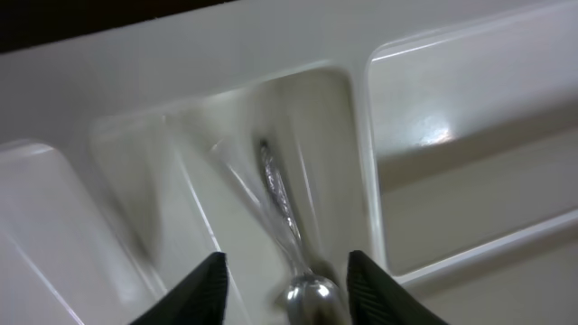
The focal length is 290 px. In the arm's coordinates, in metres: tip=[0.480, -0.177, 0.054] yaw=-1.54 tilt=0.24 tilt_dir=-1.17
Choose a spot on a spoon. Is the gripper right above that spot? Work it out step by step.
Spoon: at (275, 195)
Spot straight below the gripper: (262, 187)
Error right in the picture ~ 0.007 m
Error up in the picture ~ -0.005 m
Picture right, in the arm's axes = (cos(yaw), sin(yaw)) = (cos(-1.54), sin(-1.54)) = (0.031, -1.000)
Picture up, in the arm's axes = (-sin(yaw), cos(yaw)) = (1.000, 0.031)
Move = error right * picture right + error up * picture up = 0.007 * (0.031, -1.000) + (-0.005) * (1.000, 0.031) = (-0.005, -0.007) m
Goal = tip + move = (0.480, -0.177) + (-0.005, -0.007) = (0.475, -0.184) m
Distance to move = sqrt((-0.005)**2 + (-0.007)**2) = 0.009 m
Lined up (within 0.02 m)? 0.009 < 0.02, so yes
